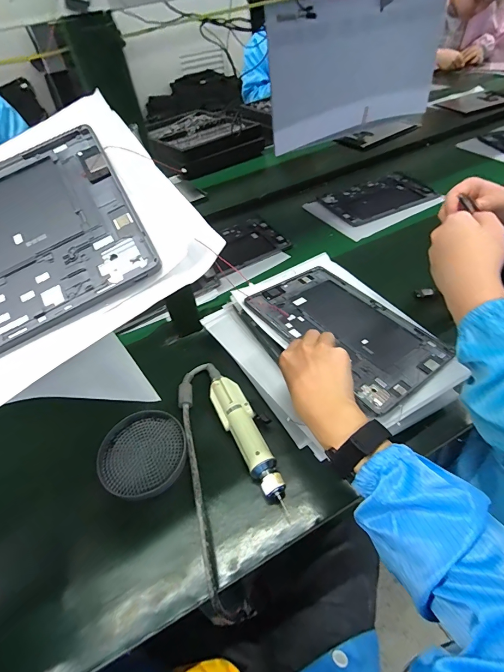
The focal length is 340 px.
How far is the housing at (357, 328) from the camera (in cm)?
49.1
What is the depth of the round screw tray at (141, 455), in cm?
45.2
